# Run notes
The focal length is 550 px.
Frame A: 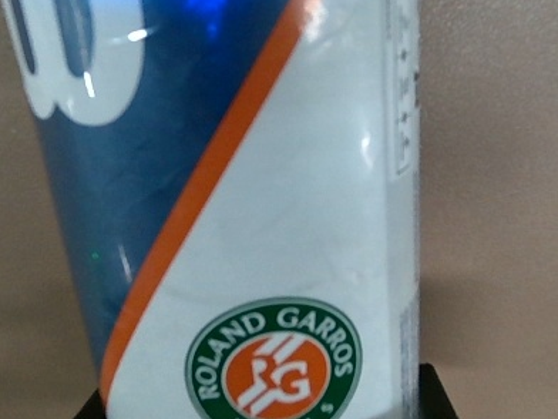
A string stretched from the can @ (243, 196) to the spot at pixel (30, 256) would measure 11 centimeters.
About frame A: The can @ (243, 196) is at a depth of 9 centimeters.
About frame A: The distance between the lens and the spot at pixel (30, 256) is 17 centimeters.
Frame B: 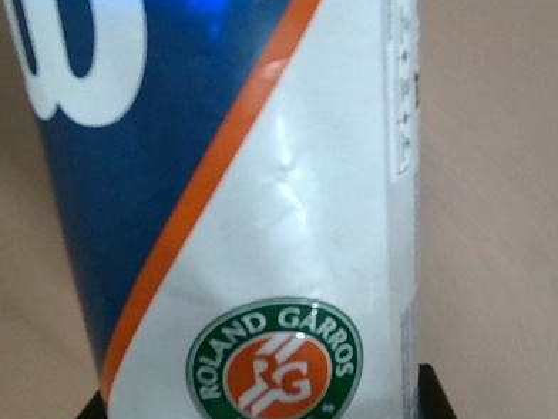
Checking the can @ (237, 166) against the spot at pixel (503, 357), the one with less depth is the can @ (237, 166).
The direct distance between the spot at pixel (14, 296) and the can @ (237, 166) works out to 23 centimeters.
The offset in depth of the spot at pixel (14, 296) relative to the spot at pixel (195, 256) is 18 centimeters.
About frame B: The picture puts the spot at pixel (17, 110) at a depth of 24 centimeters.
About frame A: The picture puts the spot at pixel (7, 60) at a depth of 14 centimeters.
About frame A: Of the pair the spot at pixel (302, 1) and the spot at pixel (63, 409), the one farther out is the spot at pixel (63, 409).
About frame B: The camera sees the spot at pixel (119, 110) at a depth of 8 centimeters.
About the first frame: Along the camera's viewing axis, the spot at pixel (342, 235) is 9 centimeters out.
